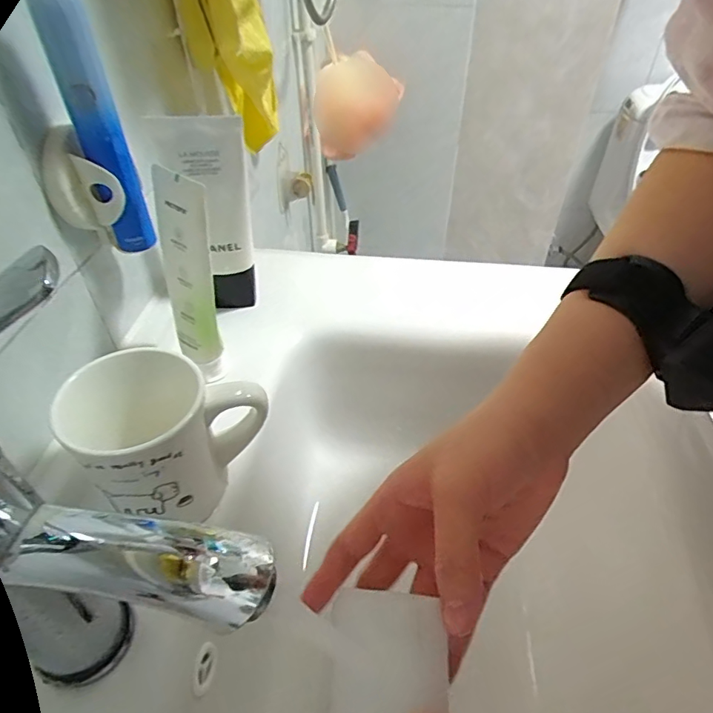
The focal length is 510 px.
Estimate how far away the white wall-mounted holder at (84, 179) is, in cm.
33.4
